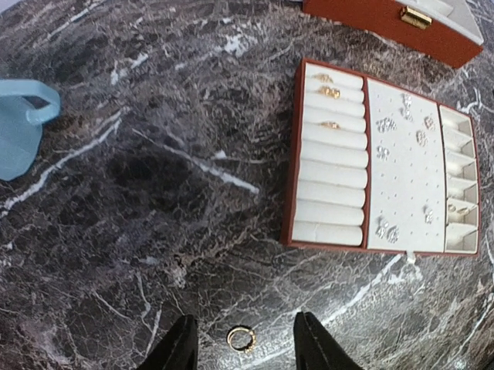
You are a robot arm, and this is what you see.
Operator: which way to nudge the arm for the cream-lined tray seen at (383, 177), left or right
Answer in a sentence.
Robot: The side of the gripper that the cream-lined tray seen at (383, 177) is on is the right.
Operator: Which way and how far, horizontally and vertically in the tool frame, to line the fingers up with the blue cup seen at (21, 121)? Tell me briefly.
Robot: Move 18.9cm left and 6.9cm up.
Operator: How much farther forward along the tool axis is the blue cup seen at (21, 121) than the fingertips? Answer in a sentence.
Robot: In the pointing direction, the distance still to close between the jaws and the blue cup seen at (21, 121) is 11.1cm.
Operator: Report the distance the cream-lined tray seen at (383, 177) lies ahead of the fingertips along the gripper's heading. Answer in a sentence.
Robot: Projected onto the approach axis, the distance from the fingertips to the cream-lined tray seen at (383, 177) comes to 11.4cm.
